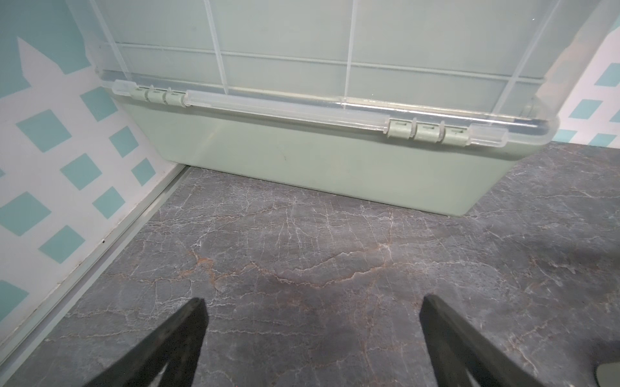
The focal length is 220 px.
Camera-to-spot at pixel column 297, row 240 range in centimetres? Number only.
23
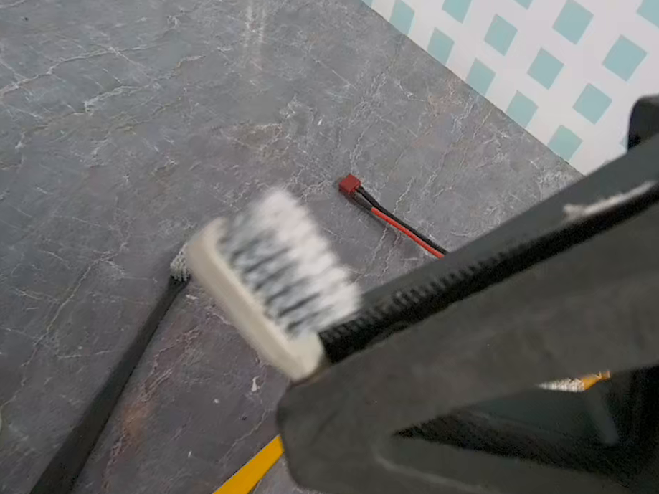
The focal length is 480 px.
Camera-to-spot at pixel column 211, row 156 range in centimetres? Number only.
35
